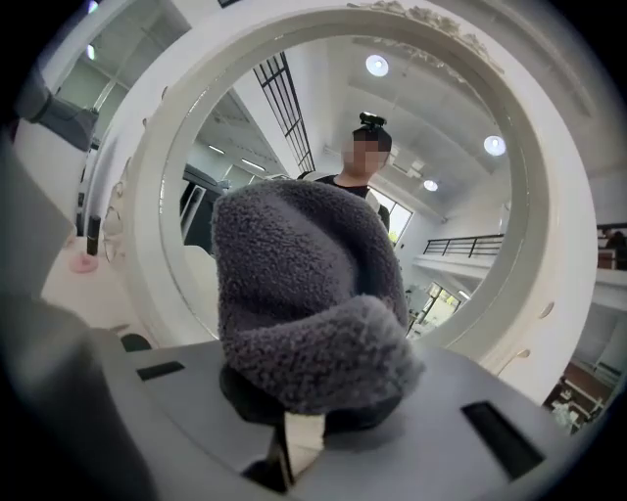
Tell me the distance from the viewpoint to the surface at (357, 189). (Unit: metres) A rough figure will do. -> 0.58 metres
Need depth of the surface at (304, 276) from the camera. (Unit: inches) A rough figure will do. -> 3 inches
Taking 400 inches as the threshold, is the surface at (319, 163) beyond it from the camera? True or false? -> false
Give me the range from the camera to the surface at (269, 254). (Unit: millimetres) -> 66 millimetres
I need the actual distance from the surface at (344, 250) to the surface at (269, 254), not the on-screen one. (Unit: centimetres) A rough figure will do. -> 4 centimetres
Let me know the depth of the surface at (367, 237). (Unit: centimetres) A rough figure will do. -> 7 centimetres
